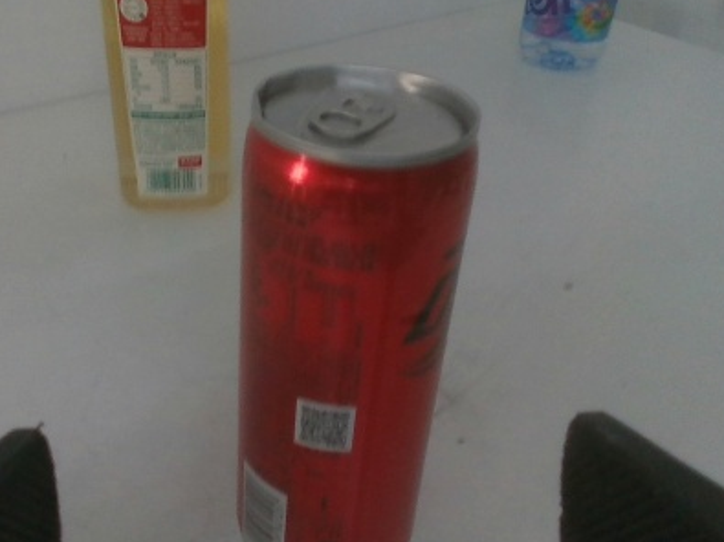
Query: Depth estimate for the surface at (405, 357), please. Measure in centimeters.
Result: 20.6 cm
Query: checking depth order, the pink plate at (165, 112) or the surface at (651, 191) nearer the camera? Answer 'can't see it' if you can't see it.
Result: can't see it
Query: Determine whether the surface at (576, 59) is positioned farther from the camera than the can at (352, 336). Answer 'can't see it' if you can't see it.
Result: yes
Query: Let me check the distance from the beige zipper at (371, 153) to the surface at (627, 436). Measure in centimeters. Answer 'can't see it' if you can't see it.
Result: can't see it
